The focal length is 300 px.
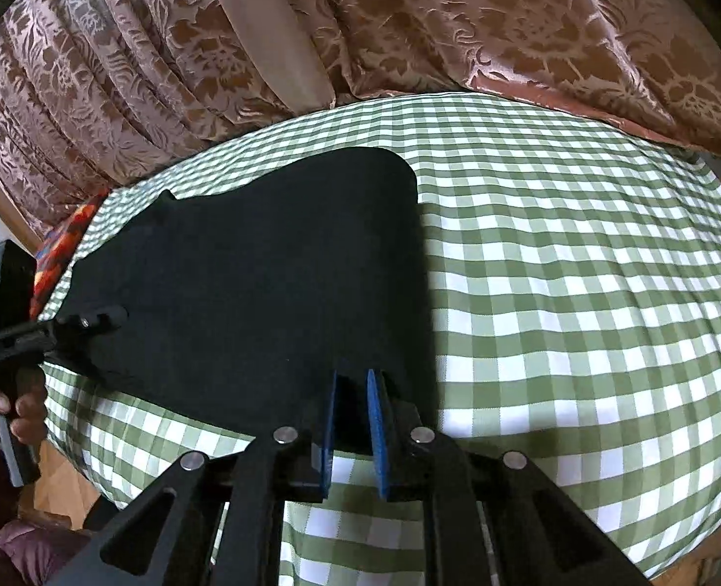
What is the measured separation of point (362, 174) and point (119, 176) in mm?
717

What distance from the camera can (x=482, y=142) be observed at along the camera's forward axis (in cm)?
27.4

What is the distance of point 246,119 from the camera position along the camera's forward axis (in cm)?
45.4

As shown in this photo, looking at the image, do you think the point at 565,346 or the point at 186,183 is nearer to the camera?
the point at 565,346

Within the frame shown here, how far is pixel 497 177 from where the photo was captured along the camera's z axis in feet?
0.774

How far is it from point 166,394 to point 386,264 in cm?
15.4

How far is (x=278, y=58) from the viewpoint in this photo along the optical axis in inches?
13.36

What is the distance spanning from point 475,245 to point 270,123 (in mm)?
461

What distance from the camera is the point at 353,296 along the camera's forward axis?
0.139m

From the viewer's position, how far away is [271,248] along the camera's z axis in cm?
17.2

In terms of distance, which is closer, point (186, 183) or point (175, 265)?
point (175, 265)

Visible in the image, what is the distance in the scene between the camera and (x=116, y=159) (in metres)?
0.463

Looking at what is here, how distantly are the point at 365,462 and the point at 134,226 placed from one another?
1.253 ft

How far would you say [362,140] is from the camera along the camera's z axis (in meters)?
0.321

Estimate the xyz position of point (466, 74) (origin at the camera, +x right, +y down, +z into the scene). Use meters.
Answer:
(0.160, -0.323, 0.338)

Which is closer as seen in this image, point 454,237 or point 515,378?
point 515,378

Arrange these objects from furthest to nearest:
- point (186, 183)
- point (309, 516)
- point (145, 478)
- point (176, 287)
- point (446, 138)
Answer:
point (186, 183) → point (446, 138) → point (176, 287) → point (145, 478) → point (309, 516)

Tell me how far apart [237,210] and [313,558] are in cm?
22.4

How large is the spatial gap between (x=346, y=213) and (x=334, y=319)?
0.061 meters

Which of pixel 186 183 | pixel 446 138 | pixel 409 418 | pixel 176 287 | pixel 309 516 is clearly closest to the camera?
pixel 409 418

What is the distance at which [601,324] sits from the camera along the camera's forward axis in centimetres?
13.9

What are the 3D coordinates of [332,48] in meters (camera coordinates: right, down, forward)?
(-0.037, -0.365, 0.338)

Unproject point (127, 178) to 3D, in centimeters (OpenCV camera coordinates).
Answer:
(-56.7, -29.0, 53.5)
